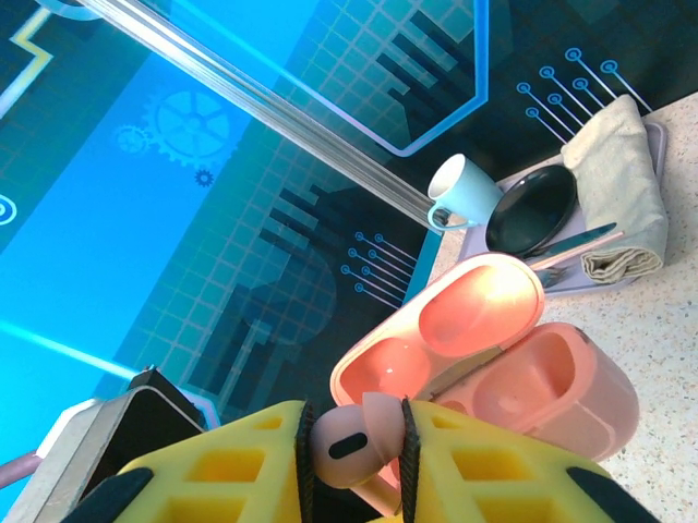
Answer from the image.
1. How far back from the lens is pixel [125, 462]?
A) 5.3cm
B) 1.7cm
C) 9.5cm
D) 3.0cm
C
2. how far away is pixel [88, 195] from the camera in this shot
A) 94.9cm
B) 64.1cm
B
3. depth of pixel [31, 204]
A) 22.4cm
B) 60.6cm
C) 99.9cm
D) 36.8cm
B
4. For pixel [447, 257] and pixel [473, 31], which is farther from the camera?
A) pixel [447, 257]
B) pixel [473, 31]
A
5. Work out how far pixel [421, 255] is from the camera's viewpoint.
A) 87.9cm
B) 184.9cm
A
6. Estimate the camera's range to pixel [235, 227].
A) 72.9cm
B) 34.2cm
A
7. How long would a straight line from pixel [31, 204] to pixel [235, 227] be?
A) 29.0cm
B) 50.3cm
C) 16.7cm
A
